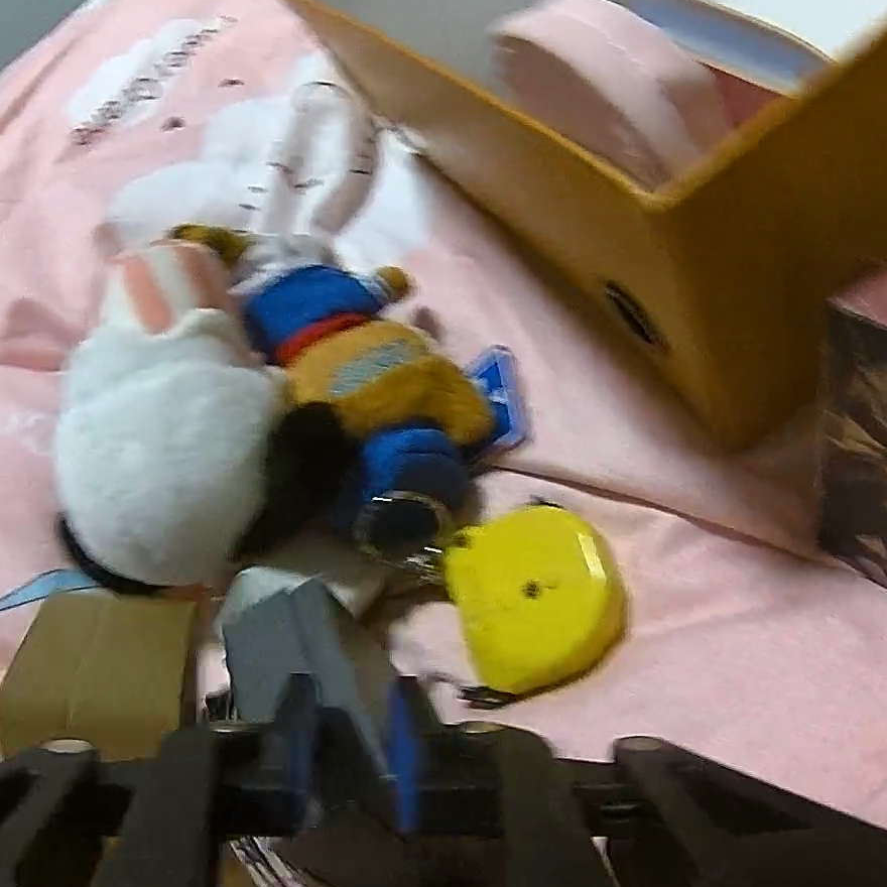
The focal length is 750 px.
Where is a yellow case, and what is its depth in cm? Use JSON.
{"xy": [531, 601], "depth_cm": 21.8}
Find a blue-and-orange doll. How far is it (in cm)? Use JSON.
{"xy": [365, 369], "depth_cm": 24.8}
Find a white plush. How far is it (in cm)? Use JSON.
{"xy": [163, 448], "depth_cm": 21.6}
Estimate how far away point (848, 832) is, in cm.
6.3
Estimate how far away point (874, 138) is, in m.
0.125
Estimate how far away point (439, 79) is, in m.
0.174
